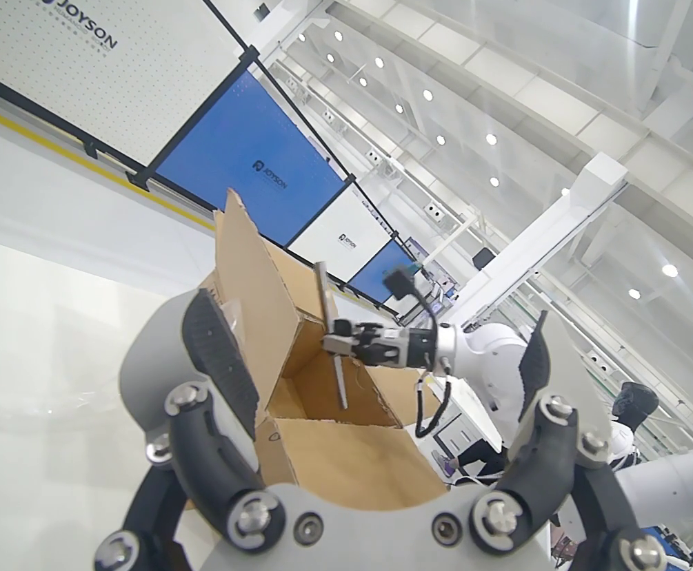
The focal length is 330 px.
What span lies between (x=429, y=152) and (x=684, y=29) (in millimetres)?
6339

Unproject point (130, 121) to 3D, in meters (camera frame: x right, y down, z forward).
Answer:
(-1.323, -1.004, 2.103)

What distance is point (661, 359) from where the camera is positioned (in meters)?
7.594

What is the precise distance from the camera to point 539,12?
7.071 metres

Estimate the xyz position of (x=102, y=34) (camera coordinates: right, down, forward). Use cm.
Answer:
(-126.3, -129.0, 173.1)

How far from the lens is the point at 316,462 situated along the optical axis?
310 millimetres

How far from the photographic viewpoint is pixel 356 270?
485.7cm

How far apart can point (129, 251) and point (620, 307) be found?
35.528 ft

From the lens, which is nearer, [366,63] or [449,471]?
[449,471]

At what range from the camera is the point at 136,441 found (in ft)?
1.221

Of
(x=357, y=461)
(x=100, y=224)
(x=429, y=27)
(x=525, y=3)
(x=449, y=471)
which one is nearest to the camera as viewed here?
(x=357, y=461)

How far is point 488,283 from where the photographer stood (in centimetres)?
777.3

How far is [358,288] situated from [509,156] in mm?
6702

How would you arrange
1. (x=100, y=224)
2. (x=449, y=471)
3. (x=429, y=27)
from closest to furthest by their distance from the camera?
(x=100, y=224) < (x=449, y=471) < (x=429, y=27)

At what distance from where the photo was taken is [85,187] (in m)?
1.830

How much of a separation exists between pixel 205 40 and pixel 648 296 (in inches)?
414.34

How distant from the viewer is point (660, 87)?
6.480 metres

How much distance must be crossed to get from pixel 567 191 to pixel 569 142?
136.0 centimetres

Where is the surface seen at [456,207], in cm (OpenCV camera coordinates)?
(323.9, -231.4, 957.1)

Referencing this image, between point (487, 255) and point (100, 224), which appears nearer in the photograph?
point (100, 224)

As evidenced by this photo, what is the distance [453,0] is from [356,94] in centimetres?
358.1

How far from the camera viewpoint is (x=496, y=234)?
9.060 m

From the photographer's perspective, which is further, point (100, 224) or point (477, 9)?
point (477, 9)
